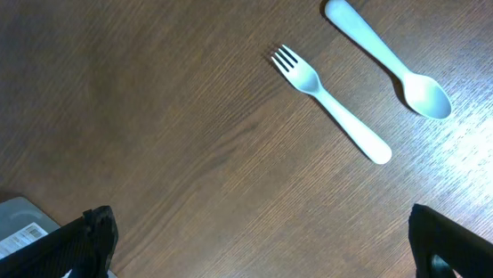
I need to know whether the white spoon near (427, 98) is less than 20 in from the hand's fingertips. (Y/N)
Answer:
Y.
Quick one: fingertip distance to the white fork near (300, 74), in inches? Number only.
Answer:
8.5
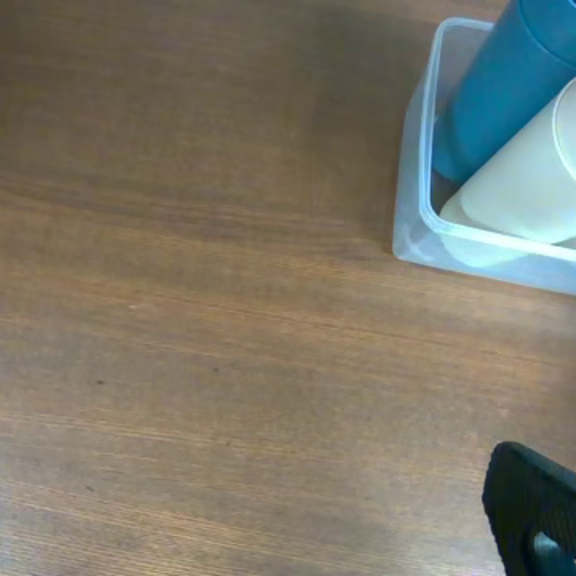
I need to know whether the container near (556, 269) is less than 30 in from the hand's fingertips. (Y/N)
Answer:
Y.
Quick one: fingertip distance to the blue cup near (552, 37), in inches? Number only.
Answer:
13.0
